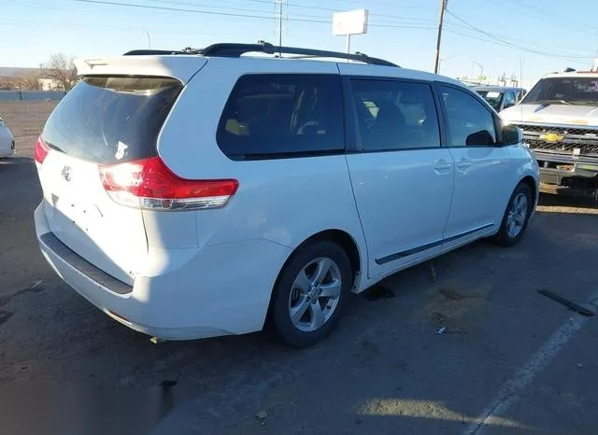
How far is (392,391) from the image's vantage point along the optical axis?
296 cm

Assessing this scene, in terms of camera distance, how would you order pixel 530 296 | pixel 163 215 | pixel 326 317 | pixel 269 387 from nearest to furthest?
1. pixel 163 215
2. pixel 269 387
3. pixel 326 317
4. pixel 530 296

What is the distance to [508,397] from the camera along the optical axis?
2934mm

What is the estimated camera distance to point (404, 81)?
3.94m

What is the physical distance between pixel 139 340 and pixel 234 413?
103 cm

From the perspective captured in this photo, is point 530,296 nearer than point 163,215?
No

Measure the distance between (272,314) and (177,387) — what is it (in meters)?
0.71

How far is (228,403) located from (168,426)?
0.34 m

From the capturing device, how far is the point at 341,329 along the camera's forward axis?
3674mm

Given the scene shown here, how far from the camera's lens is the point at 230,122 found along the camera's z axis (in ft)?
8.95

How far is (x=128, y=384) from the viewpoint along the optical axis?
2.93 m

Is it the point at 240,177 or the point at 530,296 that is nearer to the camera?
the point at 240,177

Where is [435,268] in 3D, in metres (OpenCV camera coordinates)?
(1.37, 0.51, 4.97)

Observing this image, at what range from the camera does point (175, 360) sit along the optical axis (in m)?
3.19

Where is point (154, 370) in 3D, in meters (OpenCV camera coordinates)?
(-0.90, 0.95, 3.07)

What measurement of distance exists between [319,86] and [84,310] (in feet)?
7.89

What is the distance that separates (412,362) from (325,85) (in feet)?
6.31

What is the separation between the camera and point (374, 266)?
3701mm

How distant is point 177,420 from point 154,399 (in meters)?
0.23

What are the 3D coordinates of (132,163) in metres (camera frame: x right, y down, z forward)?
(-0.85, -0.27, 2.52)

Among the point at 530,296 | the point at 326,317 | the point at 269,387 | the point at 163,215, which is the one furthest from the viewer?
the point at 530,296

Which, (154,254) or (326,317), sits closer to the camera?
(154,254)

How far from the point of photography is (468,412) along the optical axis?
2797 millimetres
